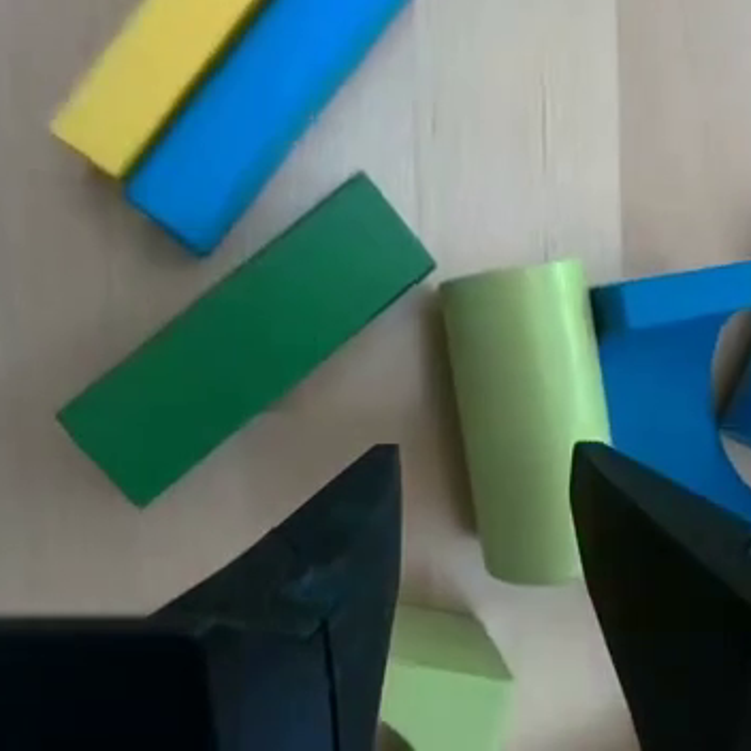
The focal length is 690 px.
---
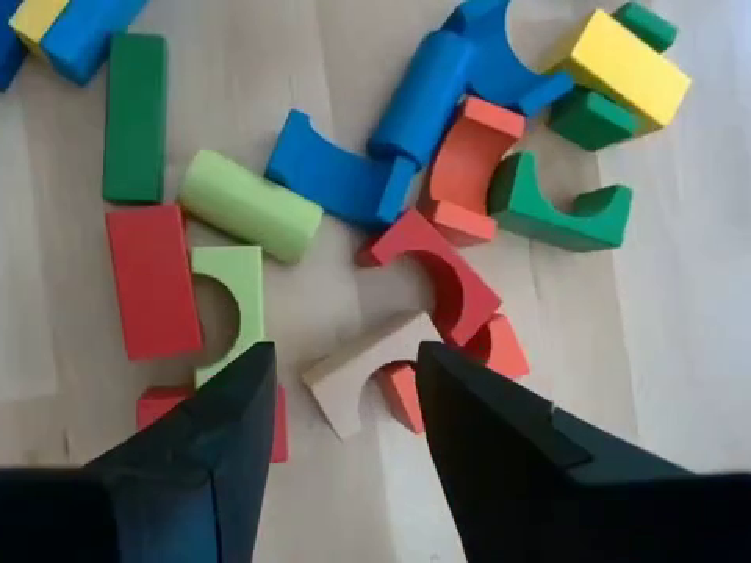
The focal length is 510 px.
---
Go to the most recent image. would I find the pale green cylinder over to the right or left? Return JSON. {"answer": "left"}
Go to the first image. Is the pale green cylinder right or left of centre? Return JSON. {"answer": "right"}
